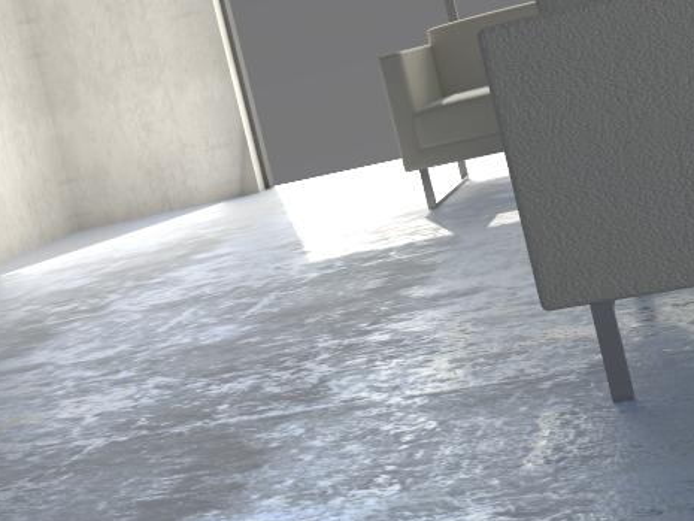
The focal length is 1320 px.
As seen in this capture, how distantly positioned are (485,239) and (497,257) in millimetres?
357

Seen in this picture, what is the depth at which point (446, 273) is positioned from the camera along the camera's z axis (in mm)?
3512

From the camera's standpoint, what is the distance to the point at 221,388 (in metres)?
2.76

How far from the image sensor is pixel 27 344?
397 centimetres

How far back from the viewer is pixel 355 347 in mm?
2875

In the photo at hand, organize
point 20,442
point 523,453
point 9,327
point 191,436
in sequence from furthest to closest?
point 9,327 → point 20,442 → point 191,436 → point 523,453

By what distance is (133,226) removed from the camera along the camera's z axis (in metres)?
7.36

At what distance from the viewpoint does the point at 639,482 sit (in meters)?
1.72

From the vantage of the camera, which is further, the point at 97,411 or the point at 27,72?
the point at 27,72

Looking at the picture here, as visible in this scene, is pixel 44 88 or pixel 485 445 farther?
pixel 44 88

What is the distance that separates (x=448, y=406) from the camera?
2.25m

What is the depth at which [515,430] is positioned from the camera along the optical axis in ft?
6.70

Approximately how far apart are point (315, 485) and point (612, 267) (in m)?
0.54

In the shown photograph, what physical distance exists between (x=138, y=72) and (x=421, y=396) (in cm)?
562

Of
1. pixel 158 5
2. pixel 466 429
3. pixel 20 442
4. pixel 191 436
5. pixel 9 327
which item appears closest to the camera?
pixel 466 429

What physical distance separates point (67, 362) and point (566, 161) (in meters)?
1.88

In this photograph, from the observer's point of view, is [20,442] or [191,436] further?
[20,442]

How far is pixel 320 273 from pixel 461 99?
115 cm

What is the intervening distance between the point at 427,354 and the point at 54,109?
18.5 ft

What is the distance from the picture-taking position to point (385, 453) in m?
2.07

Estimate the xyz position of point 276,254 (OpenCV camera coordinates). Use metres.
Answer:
(-0.25, -0.02, 4.69)

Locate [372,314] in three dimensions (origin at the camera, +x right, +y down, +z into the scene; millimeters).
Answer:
(58, 126, 3198)

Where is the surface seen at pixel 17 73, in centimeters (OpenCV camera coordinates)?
(-193, -109, 755)
